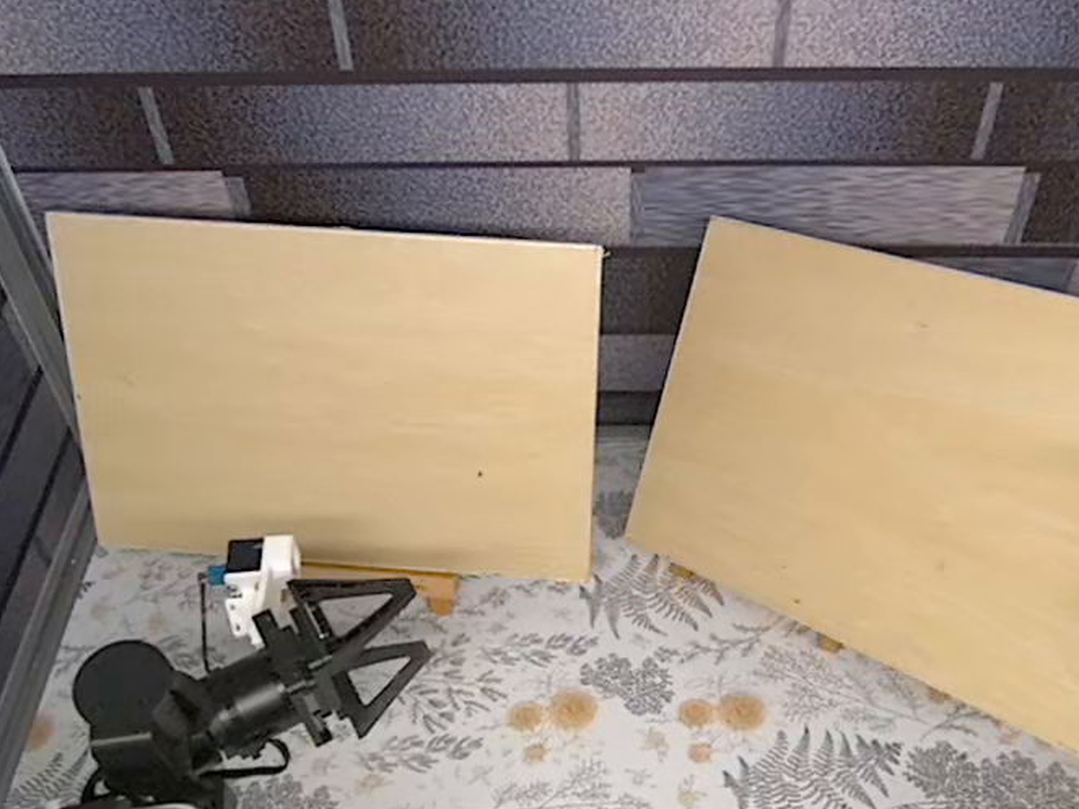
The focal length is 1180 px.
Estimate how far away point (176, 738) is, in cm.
72.5
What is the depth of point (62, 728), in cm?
101.5
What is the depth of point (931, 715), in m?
1.026
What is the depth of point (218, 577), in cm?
82.4
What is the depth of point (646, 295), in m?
1.159
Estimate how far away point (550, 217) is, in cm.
108.2
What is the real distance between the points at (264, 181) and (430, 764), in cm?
53.4
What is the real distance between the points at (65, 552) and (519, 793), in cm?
56.5
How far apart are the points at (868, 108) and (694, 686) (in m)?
0.520
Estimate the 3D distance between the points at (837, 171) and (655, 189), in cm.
16.2
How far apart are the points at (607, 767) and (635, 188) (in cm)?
51.5
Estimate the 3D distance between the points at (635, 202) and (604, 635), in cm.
39.6
